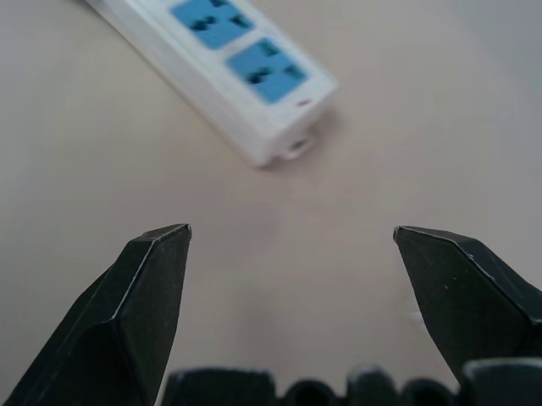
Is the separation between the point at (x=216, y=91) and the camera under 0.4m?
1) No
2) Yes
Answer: 2) Yes
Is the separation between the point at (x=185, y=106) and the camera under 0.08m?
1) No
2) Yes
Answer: 1) No
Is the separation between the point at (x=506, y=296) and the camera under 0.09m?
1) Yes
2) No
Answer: 1) Yes
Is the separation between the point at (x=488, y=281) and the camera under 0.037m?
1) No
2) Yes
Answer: 1) No
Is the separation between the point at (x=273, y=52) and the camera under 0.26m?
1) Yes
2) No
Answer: 1) Yes
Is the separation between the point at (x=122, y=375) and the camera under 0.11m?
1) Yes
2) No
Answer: 1) Yes
